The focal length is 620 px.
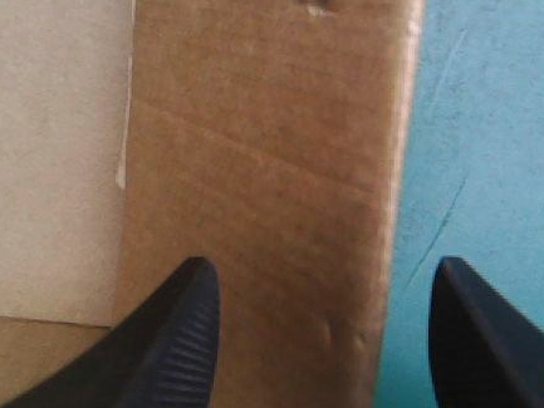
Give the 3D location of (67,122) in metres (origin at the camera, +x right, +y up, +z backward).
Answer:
(-0.068, 0.027, -0.210)

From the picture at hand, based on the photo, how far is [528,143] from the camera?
0.208 metres

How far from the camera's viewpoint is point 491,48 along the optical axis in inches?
7.91

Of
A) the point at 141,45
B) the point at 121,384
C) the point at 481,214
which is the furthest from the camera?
the point at 481,214

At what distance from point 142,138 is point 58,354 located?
76 millimetres

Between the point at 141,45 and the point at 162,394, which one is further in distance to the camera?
the point at 141,45

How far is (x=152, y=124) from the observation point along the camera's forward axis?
0.612 feet

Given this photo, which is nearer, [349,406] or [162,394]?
[162,394]

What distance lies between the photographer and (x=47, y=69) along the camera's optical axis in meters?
0.206

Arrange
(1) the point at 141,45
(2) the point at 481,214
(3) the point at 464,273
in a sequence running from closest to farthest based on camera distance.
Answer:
(3) the point at 464,273 → (1) the point at 141,45 → (2) the point at 481,214

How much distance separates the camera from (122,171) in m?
0.214

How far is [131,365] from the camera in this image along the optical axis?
85 millimetres

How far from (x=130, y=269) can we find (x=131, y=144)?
0.131 ft

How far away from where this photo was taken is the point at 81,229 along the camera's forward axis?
219 mm

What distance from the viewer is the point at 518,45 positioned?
0.200 meters

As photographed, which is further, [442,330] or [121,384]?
[442,330]

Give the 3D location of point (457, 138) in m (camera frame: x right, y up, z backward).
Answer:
(0.064, 0.022, -0.208)

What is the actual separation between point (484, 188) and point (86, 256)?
0.139m

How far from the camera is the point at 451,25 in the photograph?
199 mm

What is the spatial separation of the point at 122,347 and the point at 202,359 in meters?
0.025

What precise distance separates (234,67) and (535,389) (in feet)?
0.318

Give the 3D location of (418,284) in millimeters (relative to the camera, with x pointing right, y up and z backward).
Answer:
(52, -28, -221)

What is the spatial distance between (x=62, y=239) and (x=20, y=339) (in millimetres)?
34
